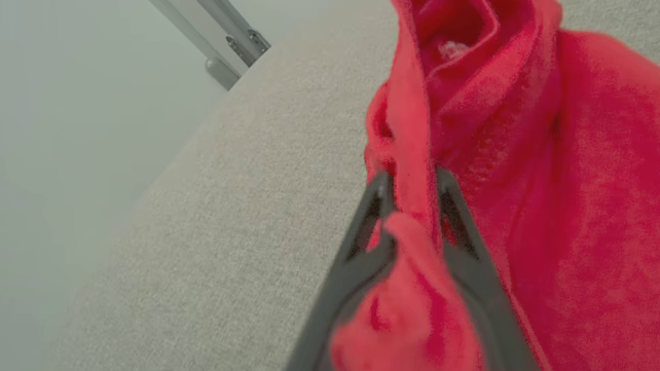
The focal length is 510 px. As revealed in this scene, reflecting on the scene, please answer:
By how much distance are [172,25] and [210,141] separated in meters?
0.736

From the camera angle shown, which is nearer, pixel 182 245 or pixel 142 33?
pixel 182 245

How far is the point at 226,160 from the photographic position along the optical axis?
1.511ft

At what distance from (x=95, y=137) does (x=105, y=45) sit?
0.618 ft

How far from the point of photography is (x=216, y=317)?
32.7 centimetres

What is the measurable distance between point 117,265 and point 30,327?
59.7 cm

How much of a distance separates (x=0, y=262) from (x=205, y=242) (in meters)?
0.714

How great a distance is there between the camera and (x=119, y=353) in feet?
1.244

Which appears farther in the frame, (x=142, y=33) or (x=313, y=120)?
(x=142, y=33)

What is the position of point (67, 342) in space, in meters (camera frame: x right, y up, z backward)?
(-0.208, -0.125, -0.441)

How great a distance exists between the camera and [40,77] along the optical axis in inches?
39.14

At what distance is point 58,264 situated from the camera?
99.1 centimetres

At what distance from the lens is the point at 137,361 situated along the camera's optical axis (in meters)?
0.360

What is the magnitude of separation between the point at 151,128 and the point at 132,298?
774 millimetres

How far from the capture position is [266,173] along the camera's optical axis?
39.6 cm

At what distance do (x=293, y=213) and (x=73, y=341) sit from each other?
23.0 centimetres

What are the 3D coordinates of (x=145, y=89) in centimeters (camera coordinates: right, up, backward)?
(-38.8, 20.6, -111.6)

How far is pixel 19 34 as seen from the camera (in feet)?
3.188

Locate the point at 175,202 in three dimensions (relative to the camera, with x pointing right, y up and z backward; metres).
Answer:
(-0.136, -0.015, -0.476)

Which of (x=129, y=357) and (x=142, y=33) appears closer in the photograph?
(x=129, y=357)

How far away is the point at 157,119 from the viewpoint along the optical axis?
3.719ft
